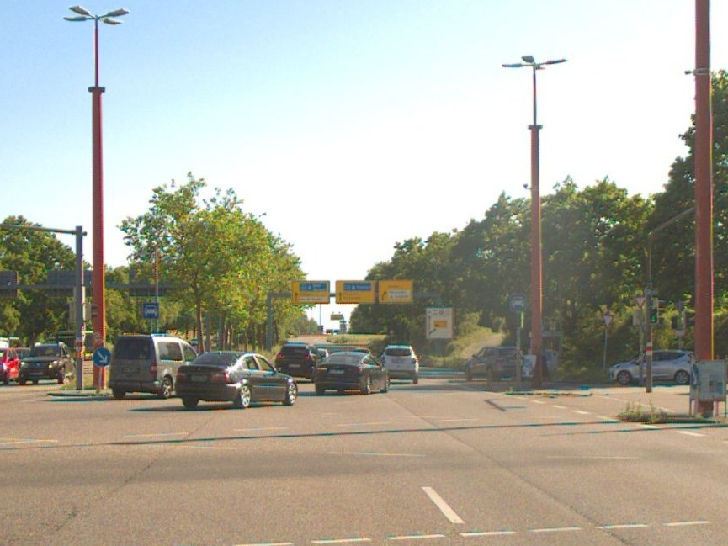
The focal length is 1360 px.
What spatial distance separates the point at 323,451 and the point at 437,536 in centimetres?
868

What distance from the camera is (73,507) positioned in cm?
1300

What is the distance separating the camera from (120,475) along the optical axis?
639 inches

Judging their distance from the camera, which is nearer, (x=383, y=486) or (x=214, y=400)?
(x=383, y=486)

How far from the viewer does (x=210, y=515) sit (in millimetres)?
12638

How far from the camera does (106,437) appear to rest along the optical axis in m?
22.8

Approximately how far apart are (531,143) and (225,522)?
4499cm

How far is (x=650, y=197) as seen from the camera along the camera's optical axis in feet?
240

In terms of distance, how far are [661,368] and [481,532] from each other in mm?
48402

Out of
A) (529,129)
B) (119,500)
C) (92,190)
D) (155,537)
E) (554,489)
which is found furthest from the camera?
(529,129)

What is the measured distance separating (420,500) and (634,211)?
6292 centimetres

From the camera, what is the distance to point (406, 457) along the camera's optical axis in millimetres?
19198

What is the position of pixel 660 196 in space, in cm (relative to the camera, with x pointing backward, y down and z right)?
(-6900, -362, 1479)

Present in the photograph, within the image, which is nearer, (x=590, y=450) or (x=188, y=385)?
(x=590, y=450)

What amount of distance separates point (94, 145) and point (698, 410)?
25.0 meters

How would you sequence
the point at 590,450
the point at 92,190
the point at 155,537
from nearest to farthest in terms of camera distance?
1. the point at 155,537
2. the point at 590,450
3. the point at 92,190

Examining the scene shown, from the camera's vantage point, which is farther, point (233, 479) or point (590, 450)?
point (590, 450)

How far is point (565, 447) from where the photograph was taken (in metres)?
21.4

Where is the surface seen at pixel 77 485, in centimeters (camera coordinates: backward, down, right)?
(-1504, 226, -322)

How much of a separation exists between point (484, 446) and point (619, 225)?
54046mm

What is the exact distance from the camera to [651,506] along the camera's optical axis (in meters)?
13.8

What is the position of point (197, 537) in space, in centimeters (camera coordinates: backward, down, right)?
(-1139, 214, -141)

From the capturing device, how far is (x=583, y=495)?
48.1ft
